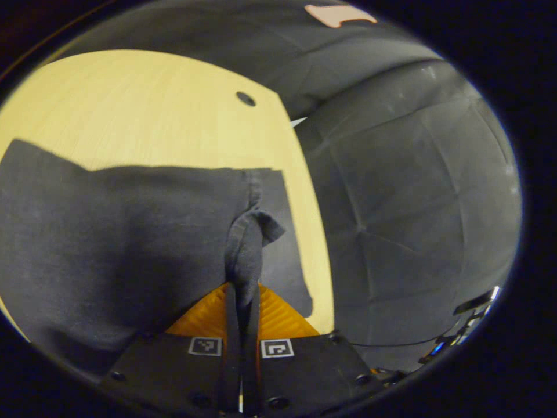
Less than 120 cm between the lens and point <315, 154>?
yes
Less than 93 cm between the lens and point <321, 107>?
yes
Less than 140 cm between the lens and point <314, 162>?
yes
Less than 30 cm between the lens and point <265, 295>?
yes
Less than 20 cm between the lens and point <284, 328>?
yes
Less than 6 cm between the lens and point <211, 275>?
no
